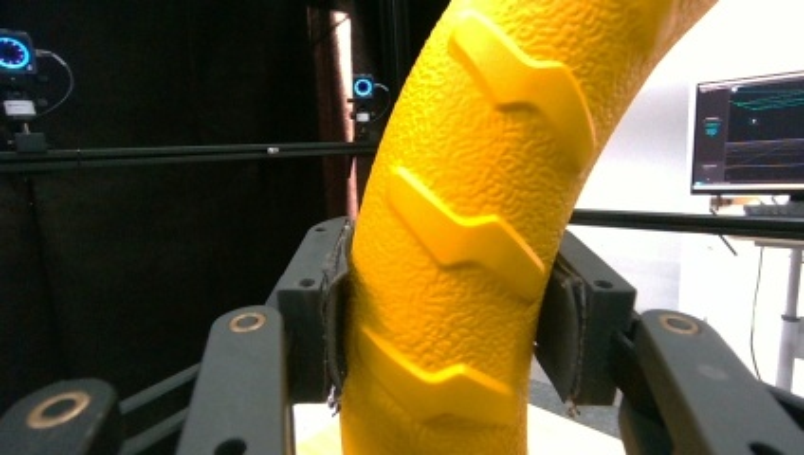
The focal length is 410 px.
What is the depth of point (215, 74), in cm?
110.3
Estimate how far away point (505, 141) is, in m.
0.062
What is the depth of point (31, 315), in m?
0.885
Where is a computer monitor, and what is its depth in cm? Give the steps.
Location: (749, 109)
Opposite edges: (747, 78), (747, 192)
Span in the image = 192 - 78 = 114 px
True span: about 34.7 cm
Distance from the camera = focal length * true span / span in the image = 410 * 34.7 / 114 = 124.8 cm
